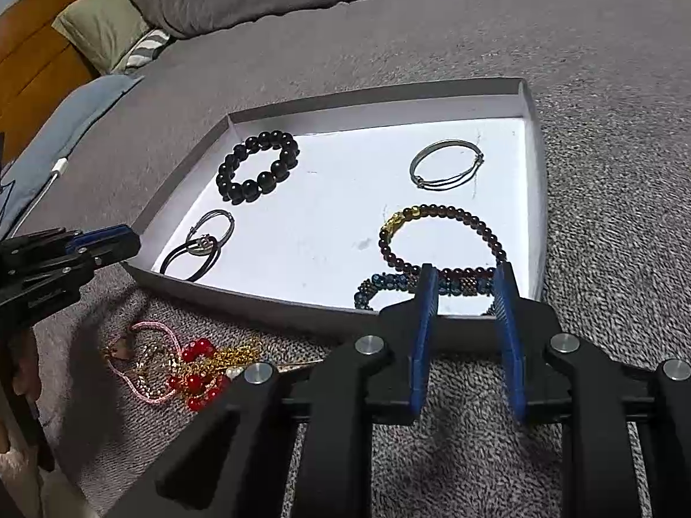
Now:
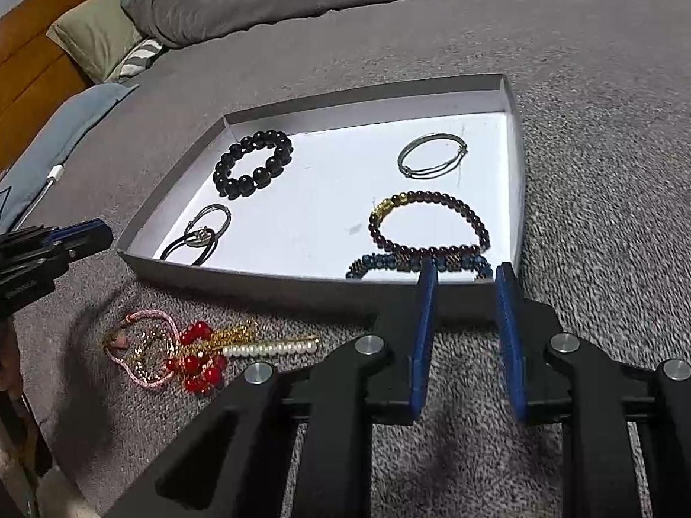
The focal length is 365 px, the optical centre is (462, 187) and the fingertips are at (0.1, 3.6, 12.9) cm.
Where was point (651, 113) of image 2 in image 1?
[674, 123]
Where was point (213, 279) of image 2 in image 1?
[216, 296]
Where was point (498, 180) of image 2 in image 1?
[517, 194]
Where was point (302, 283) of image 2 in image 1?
[308, 307]
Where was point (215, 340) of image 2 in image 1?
[218, 360]
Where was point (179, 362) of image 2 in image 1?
[182, 381]
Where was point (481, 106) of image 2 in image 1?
[498, 110]
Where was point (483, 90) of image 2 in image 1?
[501, 94]
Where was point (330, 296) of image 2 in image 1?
[337, 321]
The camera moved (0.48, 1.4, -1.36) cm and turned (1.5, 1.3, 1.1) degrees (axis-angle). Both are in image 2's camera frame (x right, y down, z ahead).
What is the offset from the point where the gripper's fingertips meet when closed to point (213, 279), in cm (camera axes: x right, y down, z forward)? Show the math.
Same point in image 1: (216, 296)
Lens distortion: too large to triangulate
Depth: about 16.4 cm
Right of the camera: about -13.9 cm
Down from the camera: about 5.1 cm
From the fingertips = (right, down, depth) - fingertips = (-13.9, 5.1, 16.4) - (0.1, 3.6, 12.9) = (-14.0, 1.5, 3.5) cm
Would closing now pinch that exact spot? no
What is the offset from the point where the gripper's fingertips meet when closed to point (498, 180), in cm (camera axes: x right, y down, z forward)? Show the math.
Same point in image 1: (517, 194)
Lens distortion: small
Corrected for the turn = (517, 194) rotated by (-1.5, -1.3, -1.1) degrees = (509, 203)
Disparity in y = 203 - 180 = 23 px
Pixels from centre = 203 - 187 = 16 px
Depth = (focal length * move down - pixels from centre * move ahead) / disparity = (365 * 1.4 - 16 * (-1.36)) / 23 = (511 - (-21.76)) / 23 = 532.76 / 23 = 23.2 cm
Right of the camera = (x - centre x) * depth / focal length = (498 - 462) * 23.2 / 365 = 2.3 cm
Down from the camera = (y - centre y) * depth / focal length = (180 - 187) * 23.2 / 365 = -0.4 cm
From the fingertips = (right, down, depth) - fingertips = (2.3, -0.4, 23.2) - (0.1, 3.6, 12.9) = (2.2, -4.0, 10.3) cm
Would closing now pinch that exact spot? no
